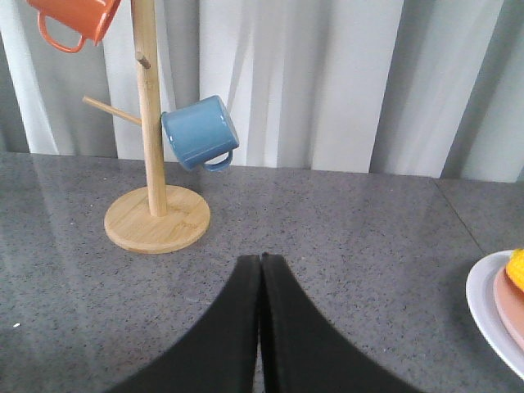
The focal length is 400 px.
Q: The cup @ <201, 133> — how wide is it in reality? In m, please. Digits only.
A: 0.074
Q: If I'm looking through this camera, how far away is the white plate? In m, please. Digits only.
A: 0.429
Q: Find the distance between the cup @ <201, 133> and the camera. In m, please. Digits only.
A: 0.445
